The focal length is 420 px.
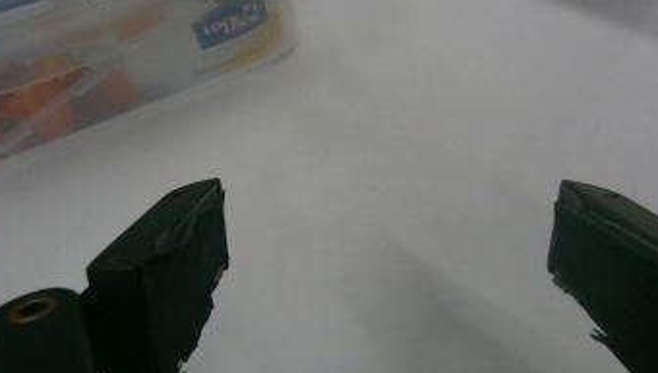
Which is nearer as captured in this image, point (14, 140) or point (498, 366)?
point (498, 366)

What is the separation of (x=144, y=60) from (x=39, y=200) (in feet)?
0.25

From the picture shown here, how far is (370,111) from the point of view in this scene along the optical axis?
0.578 ft

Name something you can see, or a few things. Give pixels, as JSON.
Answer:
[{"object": "container", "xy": [97, 47]}]

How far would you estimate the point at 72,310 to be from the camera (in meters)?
0.06

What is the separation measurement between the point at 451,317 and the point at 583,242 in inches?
2.55

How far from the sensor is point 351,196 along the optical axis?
158mm

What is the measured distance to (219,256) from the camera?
92mm

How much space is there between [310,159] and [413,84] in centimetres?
5.7

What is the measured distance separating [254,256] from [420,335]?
62 mm

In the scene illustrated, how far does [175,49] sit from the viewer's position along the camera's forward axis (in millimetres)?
202

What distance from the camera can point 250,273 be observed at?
14.7cm

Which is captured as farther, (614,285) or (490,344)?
(490,344)

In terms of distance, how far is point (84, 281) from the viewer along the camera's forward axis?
0.15 metres

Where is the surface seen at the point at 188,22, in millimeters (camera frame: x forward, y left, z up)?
(207, 68, 80)

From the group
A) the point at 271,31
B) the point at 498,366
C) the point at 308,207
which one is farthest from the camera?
the point at 271,31

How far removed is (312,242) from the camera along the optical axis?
150mm

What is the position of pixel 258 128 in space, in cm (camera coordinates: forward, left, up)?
(17.6, 2.9, 2.4)
